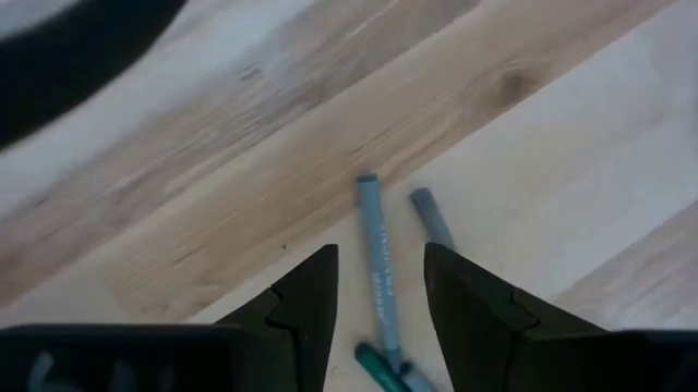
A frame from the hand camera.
distance from camera to the grey-blue pen near column 374, row 228? Reply in plain English.
5.8 in from the camera.
What's the distance to pixel column 401, row 205 from the camera position? Reply in plain English.
About 5.9 in from the camera.
I want to know how far pixel column 402, row 351 is from the camera. Reply in plain English.
6.3 in, roughly.
Give the 3D distance separating the grey-blue pen near column 374, row 228 and pixel column 346, row 97. Reply in plain English.
roughly 2.1 in
